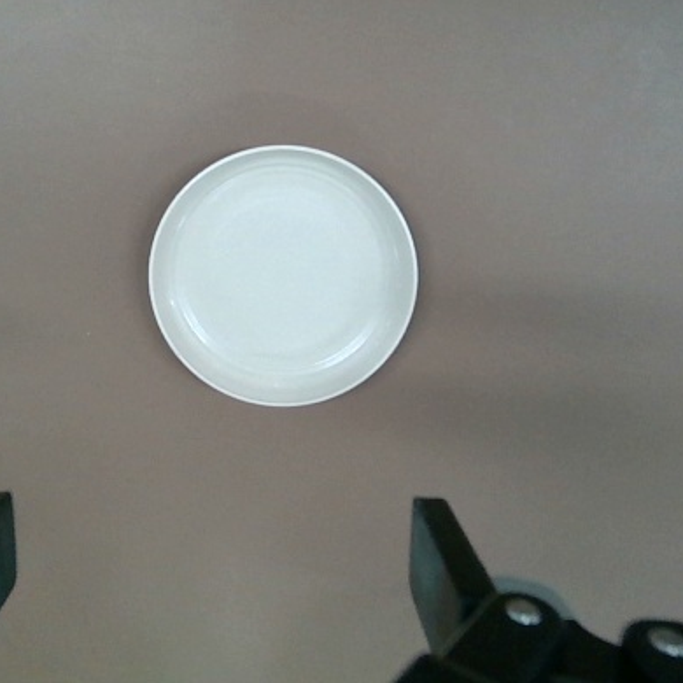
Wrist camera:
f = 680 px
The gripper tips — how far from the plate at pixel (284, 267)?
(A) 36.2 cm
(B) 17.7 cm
(A) 36.2 cm
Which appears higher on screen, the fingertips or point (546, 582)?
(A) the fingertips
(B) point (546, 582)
(A) the fingertips
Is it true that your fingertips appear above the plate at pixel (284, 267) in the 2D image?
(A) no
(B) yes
(A) no
